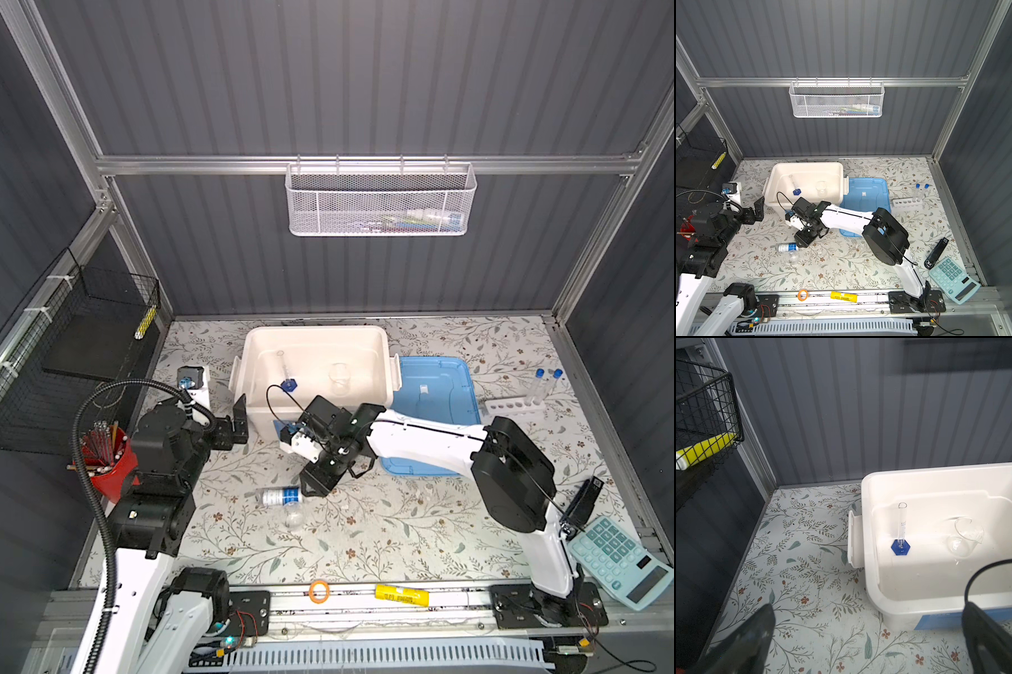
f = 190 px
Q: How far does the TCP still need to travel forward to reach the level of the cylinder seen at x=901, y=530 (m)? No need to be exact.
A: 0.27 m
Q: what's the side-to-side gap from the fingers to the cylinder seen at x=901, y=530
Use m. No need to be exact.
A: Right: 0.08 m
